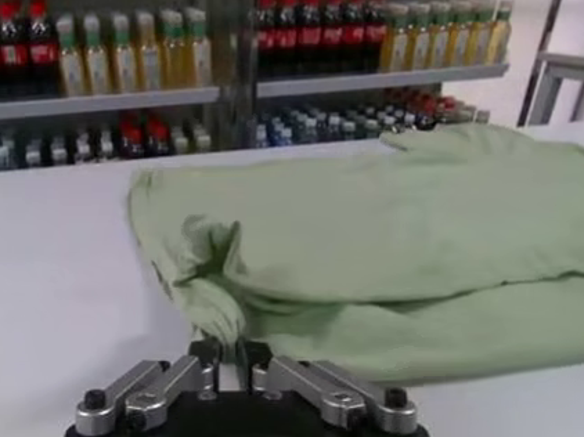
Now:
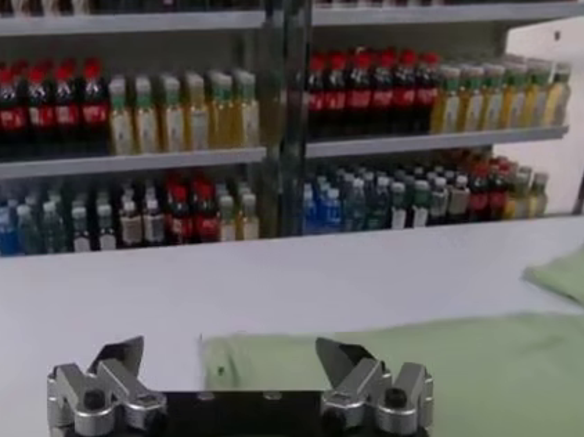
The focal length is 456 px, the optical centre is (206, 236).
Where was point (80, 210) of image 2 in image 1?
[35, 155]
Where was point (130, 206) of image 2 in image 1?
[85, 150]
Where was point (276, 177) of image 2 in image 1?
[233, 121]
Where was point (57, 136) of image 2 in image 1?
[5, 77]
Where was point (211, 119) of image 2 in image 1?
[162, 58]
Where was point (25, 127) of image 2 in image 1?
out of view
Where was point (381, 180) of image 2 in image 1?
[332, 120]
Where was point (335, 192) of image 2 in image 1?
[288, 132]
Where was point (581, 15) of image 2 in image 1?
out of view
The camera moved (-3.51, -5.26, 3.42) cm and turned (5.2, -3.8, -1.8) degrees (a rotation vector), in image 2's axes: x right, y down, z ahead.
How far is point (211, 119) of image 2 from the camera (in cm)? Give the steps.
Match in image 1: (162, 58)
Lens distortion: small
Without the rotation = (162, 58) rotated by (-5.2, 3.8, 1.8) degrees = (198, 104)
Disparity in y = 104 - 119 = -15 px
Pixels from centre = 104 - 236 = -132 px
Depth = (focal length * move down - pixels from centre * move ahead) / disparity = (456 * (-5.26) - (-132) * 3.42) / (-15) = (-2398.56 - (-451.44)) / (-15) = -1947.12 / (-15) = 129.8 cm
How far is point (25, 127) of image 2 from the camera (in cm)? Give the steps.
Match in image 1: out of view, so can't triangulate
Estimated depth ~ 118.4 cm
